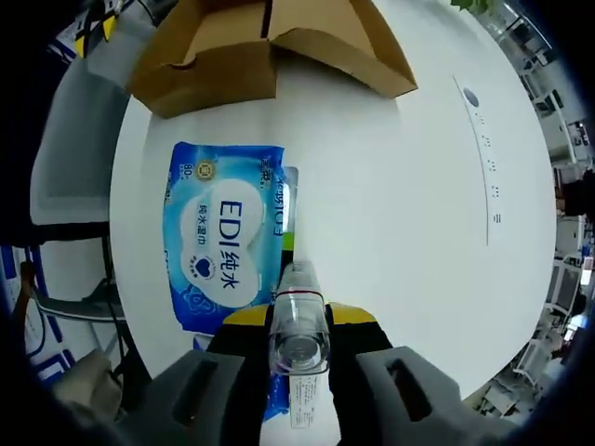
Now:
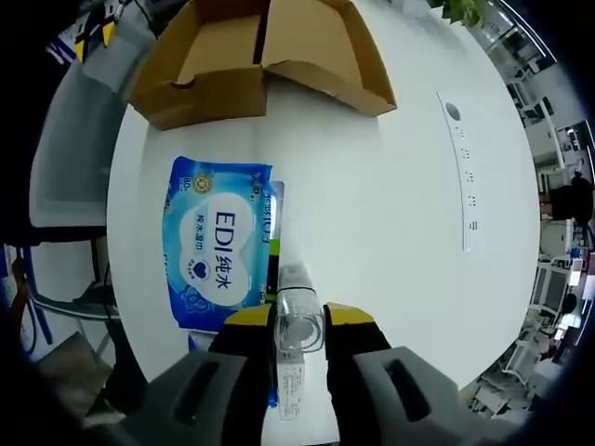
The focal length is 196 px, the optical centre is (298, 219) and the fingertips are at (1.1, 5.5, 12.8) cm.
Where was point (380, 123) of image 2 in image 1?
[399, 106]
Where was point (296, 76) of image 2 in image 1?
[307, 51]
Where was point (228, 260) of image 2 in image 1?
[234, 256]
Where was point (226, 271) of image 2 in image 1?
[232, 269]
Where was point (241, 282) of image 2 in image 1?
[249, 281]
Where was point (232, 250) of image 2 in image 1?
[239, 244]
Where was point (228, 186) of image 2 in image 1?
[234, 171]
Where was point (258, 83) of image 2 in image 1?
[266, 58]
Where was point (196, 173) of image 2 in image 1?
[198, 158]
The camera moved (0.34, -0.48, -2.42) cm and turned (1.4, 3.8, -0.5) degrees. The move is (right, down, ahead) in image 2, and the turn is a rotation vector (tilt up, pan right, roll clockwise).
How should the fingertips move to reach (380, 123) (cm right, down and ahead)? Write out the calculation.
In image 1: (399, 106)
Lens distortion: too large to triangulate
Depth by eye ~ 22.5 cm
Right of the camera ~ 11.1 cm
Down from the camera ~ -13.0 cm
From the fingertips = (right, down, depth) - fingertips = (11.1, -13.0, 22.5) - (1.1, 5.5, 12.8) = (10.0, -18.5, 9.7) cm
Would closing now pinch that exact spot? no
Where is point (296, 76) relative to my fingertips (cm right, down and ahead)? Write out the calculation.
In image 1: (307, 51)
Lens distortion: too large to triangulate
Depth by eye ~ 13.8 cm
Right of the camera ~ -0.2 cm
Down from the camera ~ -12.5 cm
From the fingertips = (right, down, depth) - fingertips = (-0.2, -12.5, 13.8) - (1.1, 5.5, 12.8) = (-1.3, -18.0, 1.0) cm
Would closing now pinch that exact spot? no
